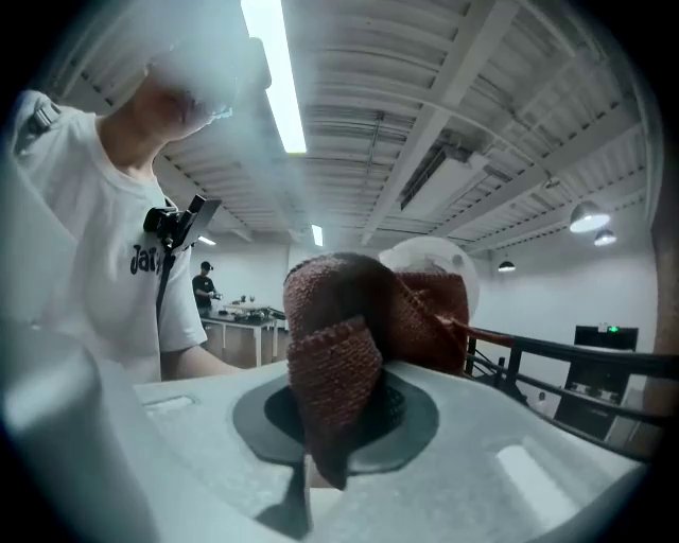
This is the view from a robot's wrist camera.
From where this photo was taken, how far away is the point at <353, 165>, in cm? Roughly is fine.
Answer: That's 202 centimeters.
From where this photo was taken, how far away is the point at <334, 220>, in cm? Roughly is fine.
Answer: That's 389 centimeters.
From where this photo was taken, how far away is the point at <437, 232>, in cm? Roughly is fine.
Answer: That's 374 centimeters.
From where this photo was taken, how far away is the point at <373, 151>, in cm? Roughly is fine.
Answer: That's 171 centimeters.
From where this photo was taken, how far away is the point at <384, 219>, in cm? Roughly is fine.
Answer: That's 365 centimeters.
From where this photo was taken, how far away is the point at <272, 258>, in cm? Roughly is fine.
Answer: That's 461 centimeters.
